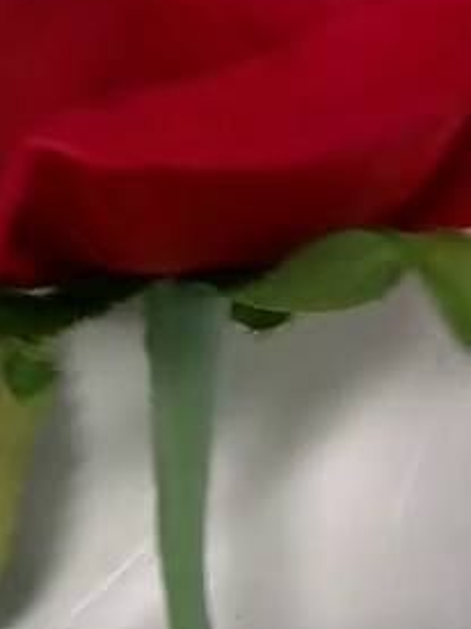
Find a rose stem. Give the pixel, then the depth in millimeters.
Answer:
[188,604], 115 millimeters

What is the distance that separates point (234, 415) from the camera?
0.117 metres

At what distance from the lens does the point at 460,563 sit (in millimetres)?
118

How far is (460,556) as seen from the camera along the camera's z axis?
11.8 centimetres

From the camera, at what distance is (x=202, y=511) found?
0.115 metres

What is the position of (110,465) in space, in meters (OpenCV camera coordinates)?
(-0.016, 0.019, 0.115)

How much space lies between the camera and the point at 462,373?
0.119m

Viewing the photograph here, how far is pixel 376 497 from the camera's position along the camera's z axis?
11.7 centimetres

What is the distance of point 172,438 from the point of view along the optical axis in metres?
0.113

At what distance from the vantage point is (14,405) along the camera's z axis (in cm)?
11.3

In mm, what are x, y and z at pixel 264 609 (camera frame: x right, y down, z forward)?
(4, 37, 115)
